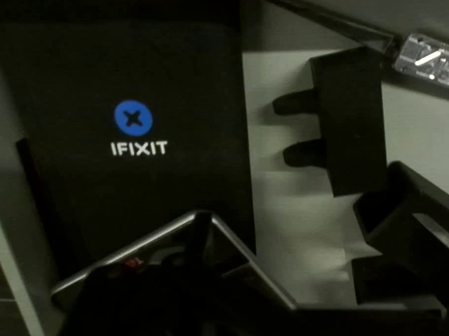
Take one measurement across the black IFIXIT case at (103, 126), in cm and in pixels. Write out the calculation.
Actual size ≈ 12.6 cm
Edges: (25, 132), (245, 117)
Apparent size = √((245 - 25)² + (132 - 117)²) = 221 px
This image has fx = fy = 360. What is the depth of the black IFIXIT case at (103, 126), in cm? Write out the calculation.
Distance = focal length · actual size / apparent size = 360 · 12.6 / 221 = 20.5 cm
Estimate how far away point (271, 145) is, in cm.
23.6
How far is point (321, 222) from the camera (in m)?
0.26
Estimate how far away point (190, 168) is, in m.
0.22
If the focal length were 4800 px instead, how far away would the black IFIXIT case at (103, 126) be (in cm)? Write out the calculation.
Distance = focal length · actual size / apparent size = 4800 · 12.6 / 221 = 273.7 cm
